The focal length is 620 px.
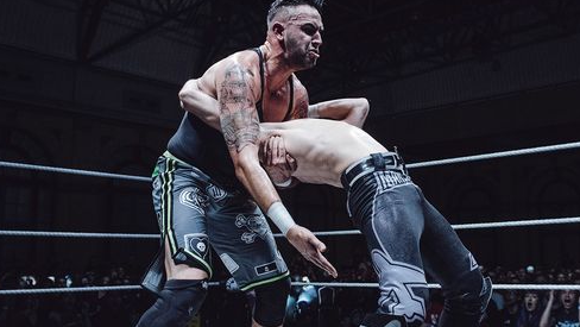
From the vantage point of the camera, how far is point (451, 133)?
12591 millimetres

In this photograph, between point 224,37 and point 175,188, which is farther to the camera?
point 224,37

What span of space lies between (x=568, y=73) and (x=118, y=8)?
8296mm

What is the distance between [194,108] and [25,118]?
944cm

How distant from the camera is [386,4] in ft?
36.7

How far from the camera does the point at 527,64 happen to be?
11495mm

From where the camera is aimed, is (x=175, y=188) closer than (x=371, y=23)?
Yes

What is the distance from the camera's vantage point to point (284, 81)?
2094 mm

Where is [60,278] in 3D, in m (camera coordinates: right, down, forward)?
(-3.08, 1.54, 8.75)

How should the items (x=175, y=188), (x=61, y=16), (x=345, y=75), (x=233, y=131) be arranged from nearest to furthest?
(x=233, y=131)
(x=175, y=188)
(x=61, y=16)
(x=345, y=75)

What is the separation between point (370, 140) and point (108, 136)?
34.1 feet

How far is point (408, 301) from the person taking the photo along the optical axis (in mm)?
1495

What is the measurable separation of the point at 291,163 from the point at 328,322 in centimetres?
537

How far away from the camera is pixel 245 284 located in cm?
207

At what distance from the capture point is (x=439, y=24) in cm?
1147

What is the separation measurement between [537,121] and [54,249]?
8.78m

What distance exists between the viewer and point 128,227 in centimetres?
1197

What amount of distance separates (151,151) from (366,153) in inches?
429

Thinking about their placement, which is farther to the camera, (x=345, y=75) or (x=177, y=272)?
(x=345, y=75)

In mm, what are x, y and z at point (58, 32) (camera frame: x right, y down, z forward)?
(-3924, -2243, 10819)

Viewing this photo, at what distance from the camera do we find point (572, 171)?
39.1 ft

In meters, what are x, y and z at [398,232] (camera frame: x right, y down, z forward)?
(0.28, 0.17, 1.55)

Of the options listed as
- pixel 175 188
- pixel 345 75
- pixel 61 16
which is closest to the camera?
pixel 175 188
